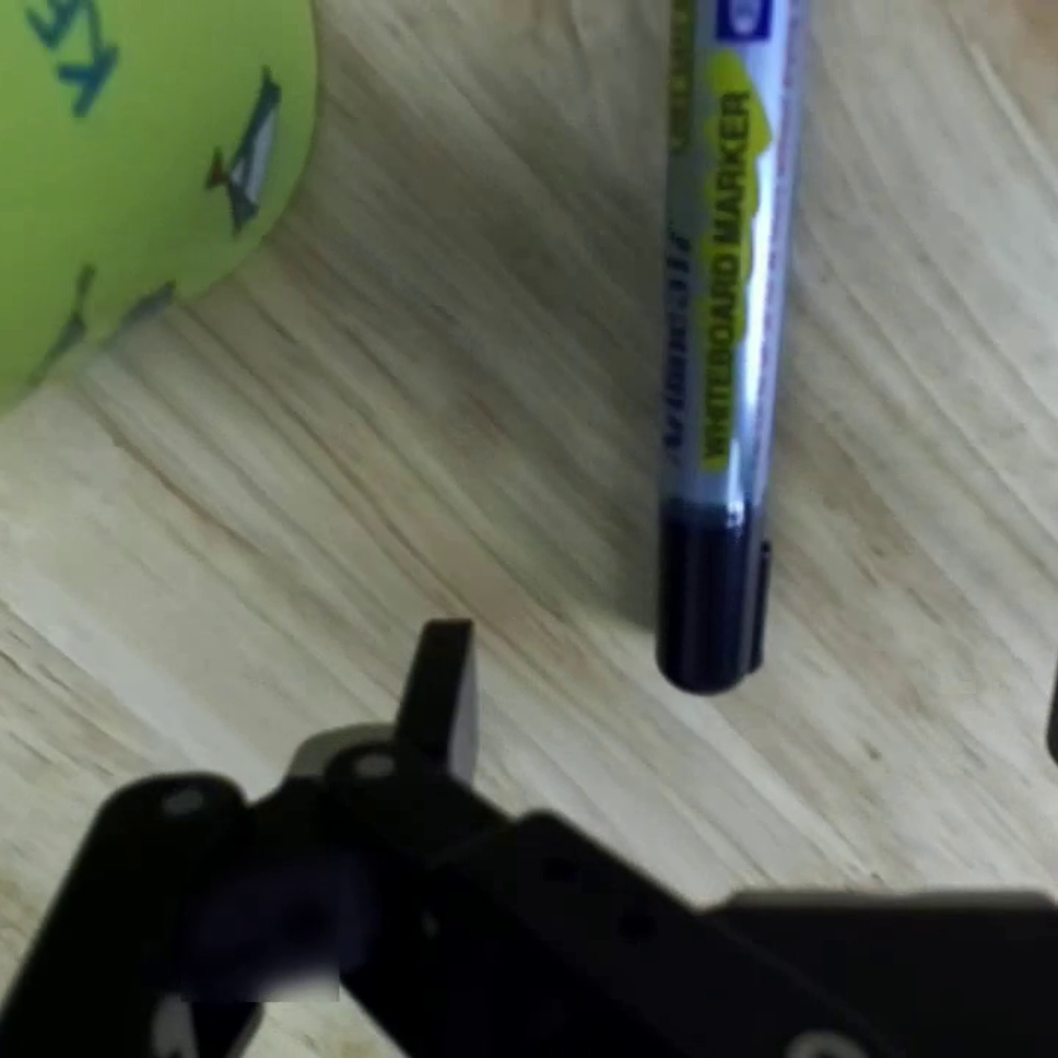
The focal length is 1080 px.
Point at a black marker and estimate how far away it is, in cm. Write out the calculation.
Position in the image: (731, 369)
Edges: (665, 343), (780, 348)
Size in the image = √((780 − 665)² + (348 − 343)²) = 115 px
Actual size ≈ 1.7 cm
Depth = focal length × actual size / size in the image = 1080 × 1.7 / 115 = 16.0 cm
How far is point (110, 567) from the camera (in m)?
0.217
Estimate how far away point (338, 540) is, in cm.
20.6
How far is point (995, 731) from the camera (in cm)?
20.4
